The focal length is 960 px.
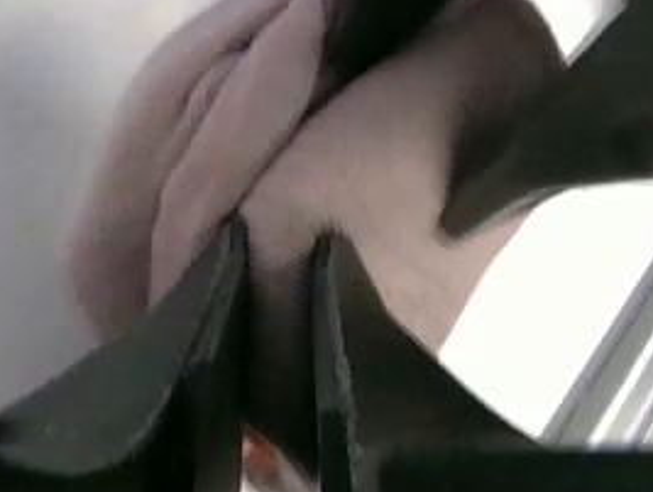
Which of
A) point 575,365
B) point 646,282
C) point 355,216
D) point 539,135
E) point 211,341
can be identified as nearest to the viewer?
point 211,341

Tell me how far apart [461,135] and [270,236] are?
0.035 m

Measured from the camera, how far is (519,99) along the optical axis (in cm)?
15.5

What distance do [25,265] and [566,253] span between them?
141 mm

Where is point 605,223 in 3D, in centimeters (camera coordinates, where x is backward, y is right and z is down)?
(-25.2, 7.3, -0.6)

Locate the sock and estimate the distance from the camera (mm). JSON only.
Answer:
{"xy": [184, 140], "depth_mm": 155}

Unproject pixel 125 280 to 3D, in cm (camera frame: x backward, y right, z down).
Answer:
(-15.6, -3.2, 0.5)

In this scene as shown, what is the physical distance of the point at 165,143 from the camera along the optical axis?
0.512 feet

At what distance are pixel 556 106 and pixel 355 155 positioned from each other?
4.0 centimetres

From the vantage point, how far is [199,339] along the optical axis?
0.100 m

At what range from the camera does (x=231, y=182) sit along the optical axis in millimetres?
147

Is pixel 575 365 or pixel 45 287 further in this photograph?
pixel 575 365

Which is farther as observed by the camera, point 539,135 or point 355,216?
point 355,216

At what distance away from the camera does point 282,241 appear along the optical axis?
0.142 m

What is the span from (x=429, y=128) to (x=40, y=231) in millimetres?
63

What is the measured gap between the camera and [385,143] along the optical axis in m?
0.147

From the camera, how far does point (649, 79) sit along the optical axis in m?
0.097

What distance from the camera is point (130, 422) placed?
79mm
